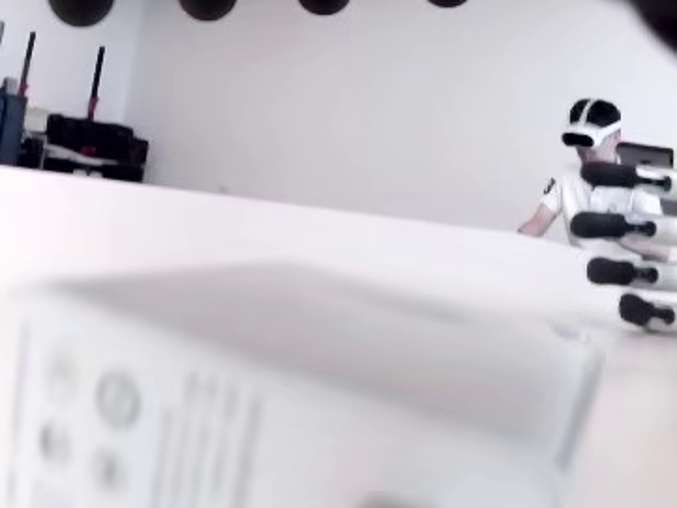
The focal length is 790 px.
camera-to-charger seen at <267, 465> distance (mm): 58
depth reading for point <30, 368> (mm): 67
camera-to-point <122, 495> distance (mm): 63
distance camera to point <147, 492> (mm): 62
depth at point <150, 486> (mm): 62
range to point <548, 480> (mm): 50
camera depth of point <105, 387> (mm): 64
